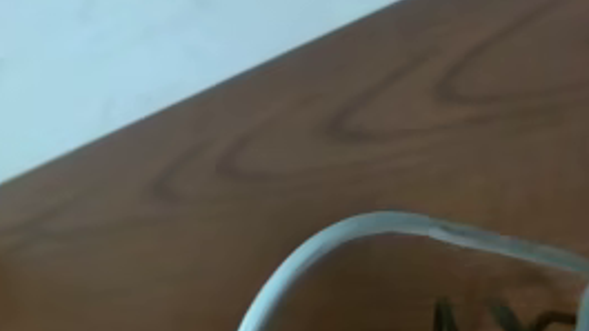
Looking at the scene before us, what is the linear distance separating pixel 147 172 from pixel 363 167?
26.1cm

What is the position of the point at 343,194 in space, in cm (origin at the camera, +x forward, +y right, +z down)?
(51.8, 3.3, 2.0)

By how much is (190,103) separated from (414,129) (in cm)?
27.8

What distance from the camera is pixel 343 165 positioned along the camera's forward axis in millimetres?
533

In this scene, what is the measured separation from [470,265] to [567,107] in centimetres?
10.9

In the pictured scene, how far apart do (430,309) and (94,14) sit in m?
0.394

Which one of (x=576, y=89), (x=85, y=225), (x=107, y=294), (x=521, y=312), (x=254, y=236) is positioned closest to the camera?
(x=521, y=312)

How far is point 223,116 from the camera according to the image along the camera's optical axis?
0.662 meters

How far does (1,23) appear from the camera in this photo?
0.656 m

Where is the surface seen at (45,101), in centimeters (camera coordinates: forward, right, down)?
(74.9, -26.7, -6.9)

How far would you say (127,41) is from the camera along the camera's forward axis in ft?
2.158

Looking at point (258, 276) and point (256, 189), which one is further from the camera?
point (256, 189)

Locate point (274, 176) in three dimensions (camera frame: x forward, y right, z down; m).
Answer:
(0.573, -0.017, 0.009)

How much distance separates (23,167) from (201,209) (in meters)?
0.368

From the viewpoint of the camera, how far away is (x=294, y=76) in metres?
0.624

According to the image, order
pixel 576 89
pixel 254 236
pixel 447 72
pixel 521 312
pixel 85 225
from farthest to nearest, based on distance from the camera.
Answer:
1. pixel 85 225
2. pixel 254 236
3. pixel 447 72
4. pixel 576 89
5. pixel 521 312

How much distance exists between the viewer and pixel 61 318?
2.173 feet

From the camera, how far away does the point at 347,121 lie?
1.815 ft

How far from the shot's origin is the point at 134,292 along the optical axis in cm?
61.0

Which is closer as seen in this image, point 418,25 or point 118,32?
point 418,25

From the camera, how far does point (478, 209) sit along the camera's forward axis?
0.443 m

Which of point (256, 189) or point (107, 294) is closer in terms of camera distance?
point (256, 189)

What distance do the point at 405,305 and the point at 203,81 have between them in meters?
0.339
